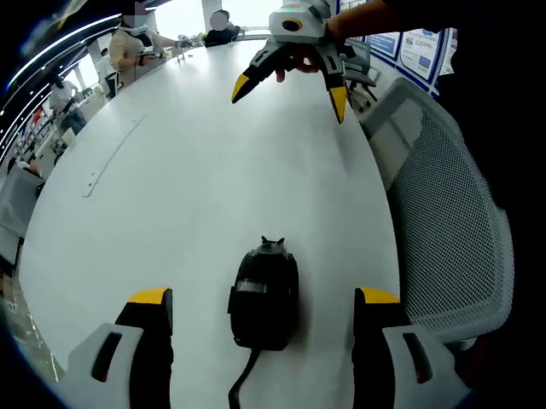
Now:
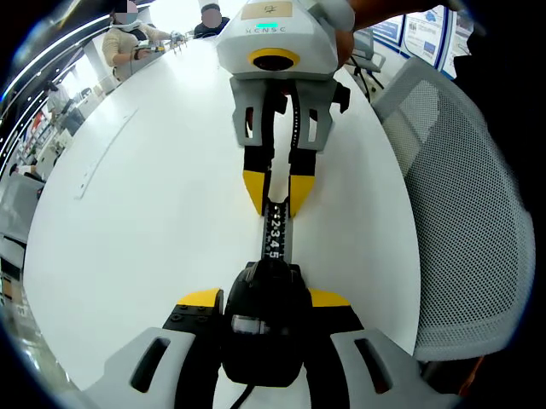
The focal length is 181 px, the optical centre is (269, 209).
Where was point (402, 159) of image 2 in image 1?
[386, 171]
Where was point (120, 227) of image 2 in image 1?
[131, 222]
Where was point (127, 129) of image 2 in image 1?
[135, 131]
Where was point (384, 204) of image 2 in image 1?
[366, 209]
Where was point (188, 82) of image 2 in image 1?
[194, 91]
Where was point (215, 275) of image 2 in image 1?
[220, 264]
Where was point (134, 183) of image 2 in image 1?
[144, 183]
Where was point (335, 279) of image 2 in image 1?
[322, 269]
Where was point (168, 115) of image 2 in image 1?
[176, 122]
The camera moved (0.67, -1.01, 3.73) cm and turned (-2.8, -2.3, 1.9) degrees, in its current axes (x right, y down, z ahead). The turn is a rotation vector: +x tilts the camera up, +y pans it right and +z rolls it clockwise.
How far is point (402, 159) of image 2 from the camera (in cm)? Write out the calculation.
In image 1: (386, 171)
Lens distortion: too large to triangulate
Depth ≈ 25.4 cm
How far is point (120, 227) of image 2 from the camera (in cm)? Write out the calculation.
In image 1: (131, 222)
Lens distortion: too large to triangulate
Depth ≈ 19.2 cm
